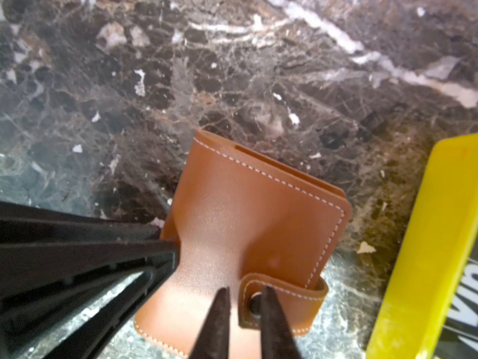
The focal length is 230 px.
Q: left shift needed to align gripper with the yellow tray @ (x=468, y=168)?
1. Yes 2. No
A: 2
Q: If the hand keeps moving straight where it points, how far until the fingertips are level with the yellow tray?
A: 0.005 m
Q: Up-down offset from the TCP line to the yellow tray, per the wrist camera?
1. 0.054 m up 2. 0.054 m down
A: 1
